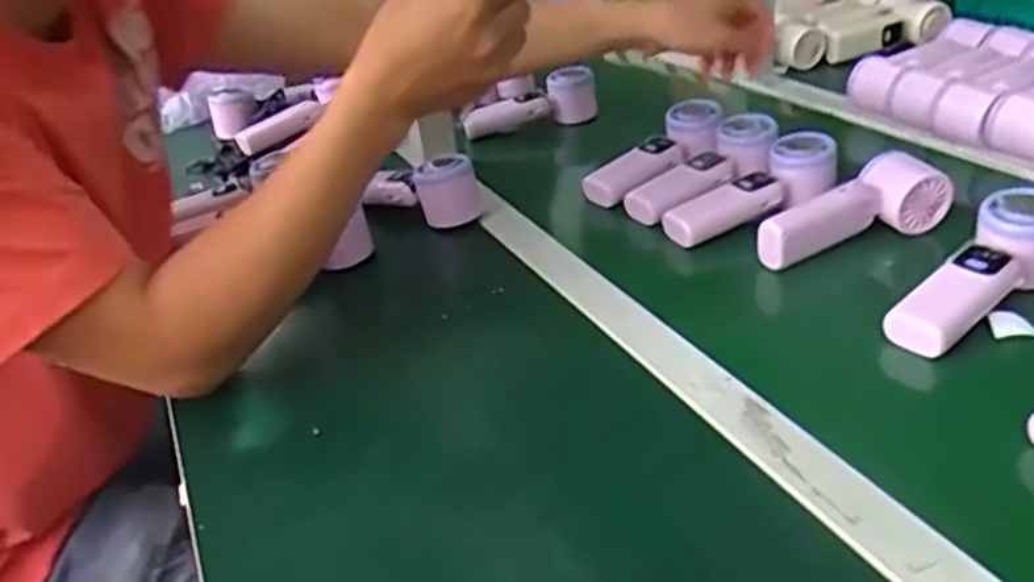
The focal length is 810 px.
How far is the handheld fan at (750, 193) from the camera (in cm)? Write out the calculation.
Edges: (665, 233), (837, 147)
Real size ≈ 16.7 cm
Apparent size = √((837 − 665)² + (233 − 147)²) = 192 px
Distance from the camera = focal length × real size / apparent size = 810 × 16.7 / 192 = 70.5 cm
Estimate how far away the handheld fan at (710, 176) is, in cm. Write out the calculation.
Edges: (623, 204), (777, 127)
Real size ≈ 16.0 cm
Apparent size = √((777 − 623)² + (204 − 127)²) = 172 px
Distance from the camera = focal length × real size / apparent size = 810 × 16.0 / 172 = 75.3 cm
